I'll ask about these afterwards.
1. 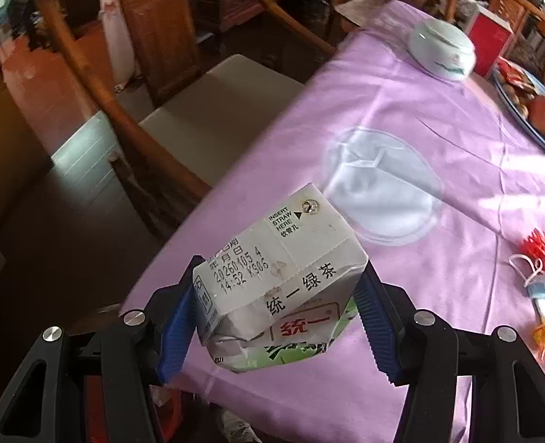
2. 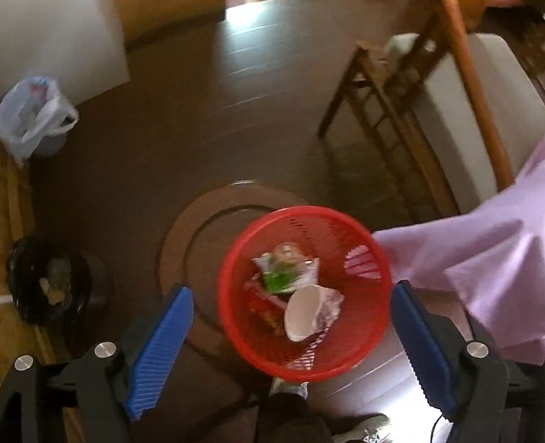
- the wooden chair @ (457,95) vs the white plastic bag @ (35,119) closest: The wooden chair
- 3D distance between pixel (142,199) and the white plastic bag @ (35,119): 19 inches
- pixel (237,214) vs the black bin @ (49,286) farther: The black bin @ (49,286)
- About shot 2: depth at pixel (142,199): 37 inches
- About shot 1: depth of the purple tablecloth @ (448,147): 14 inches
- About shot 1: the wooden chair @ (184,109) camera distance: 27 inches
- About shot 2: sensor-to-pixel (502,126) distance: 21 inches
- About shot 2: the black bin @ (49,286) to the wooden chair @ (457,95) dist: 47 inches
